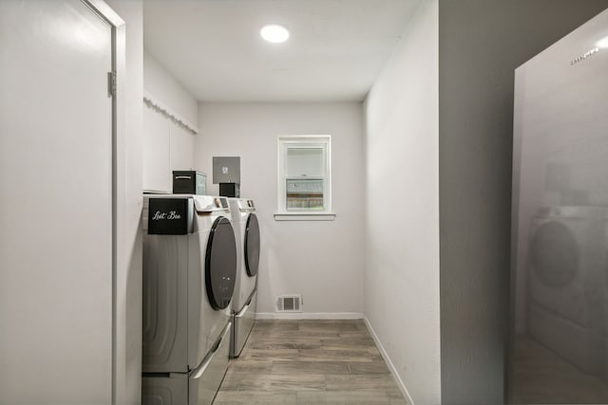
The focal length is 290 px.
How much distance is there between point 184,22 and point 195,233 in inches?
51.3

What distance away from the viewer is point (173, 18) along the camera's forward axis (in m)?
1.72

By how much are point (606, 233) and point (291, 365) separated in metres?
2.05

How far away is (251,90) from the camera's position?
286 centimetres

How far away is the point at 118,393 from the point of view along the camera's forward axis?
117 centimetres

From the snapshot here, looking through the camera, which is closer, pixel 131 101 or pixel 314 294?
pixel 131 101

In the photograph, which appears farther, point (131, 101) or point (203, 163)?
point (203, 163)

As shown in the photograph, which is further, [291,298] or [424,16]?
[291,298]

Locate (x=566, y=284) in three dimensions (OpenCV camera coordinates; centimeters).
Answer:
(82, 26, 91)

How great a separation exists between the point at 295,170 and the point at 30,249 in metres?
2.71

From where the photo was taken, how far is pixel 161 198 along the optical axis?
54.7 inches

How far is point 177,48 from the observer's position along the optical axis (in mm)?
2066

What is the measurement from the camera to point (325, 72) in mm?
2453

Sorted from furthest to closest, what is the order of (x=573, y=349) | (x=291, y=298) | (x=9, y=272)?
(x=291, y=298), (x=573, y=349), (x=9, y=272)

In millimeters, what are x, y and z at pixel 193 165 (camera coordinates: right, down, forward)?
(-1212, -406, 3174)

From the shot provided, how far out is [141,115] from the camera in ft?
4.53

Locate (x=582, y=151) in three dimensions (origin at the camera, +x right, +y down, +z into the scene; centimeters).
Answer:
(83, -15, 86)

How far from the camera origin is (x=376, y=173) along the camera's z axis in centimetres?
260

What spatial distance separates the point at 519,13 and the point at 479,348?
161cm

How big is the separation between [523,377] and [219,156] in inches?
118

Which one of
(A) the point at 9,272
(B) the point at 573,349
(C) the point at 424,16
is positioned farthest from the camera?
(C) the point at 424,16

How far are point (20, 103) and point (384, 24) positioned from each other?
181 cm

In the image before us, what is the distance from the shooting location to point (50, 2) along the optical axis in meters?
0.87
